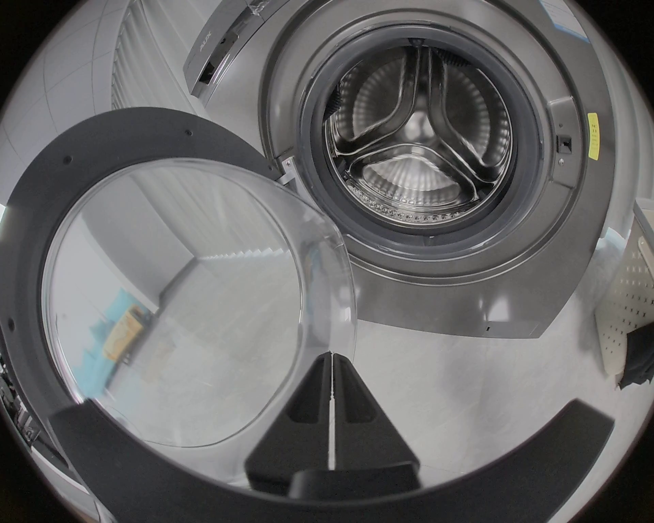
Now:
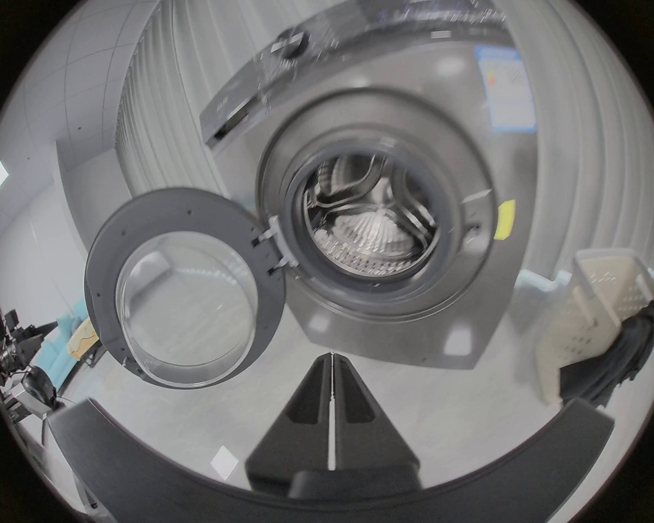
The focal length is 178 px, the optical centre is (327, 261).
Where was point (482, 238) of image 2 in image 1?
[574, 157]
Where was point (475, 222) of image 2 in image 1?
[565, 135]
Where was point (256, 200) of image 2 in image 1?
[262, 141]
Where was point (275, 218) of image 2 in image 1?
[289, 160]
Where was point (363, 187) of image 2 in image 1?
[394, 123]
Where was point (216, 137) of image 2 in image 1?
[202, 80]
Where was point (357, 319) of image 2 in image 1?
[409, 284]
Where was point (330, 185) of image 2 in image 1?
[352, 126]
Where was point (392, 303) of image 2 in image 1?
[460, 257]
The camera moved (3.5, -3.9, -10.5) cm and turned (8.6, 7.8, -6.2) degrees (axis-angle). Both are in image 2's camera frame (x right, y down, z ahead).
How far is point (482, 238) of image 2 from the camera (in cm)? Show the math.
Same point in image 1: (574, 157)
Lens distortion: too large to triangulate
Depth by eye ≈ 22.4 cm
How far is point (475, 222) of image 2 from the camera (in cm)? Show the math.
Same point in image 1: (565, 135)
Lens distortion: too large to triangulate
Depth by eye ≈ 21.8 cm
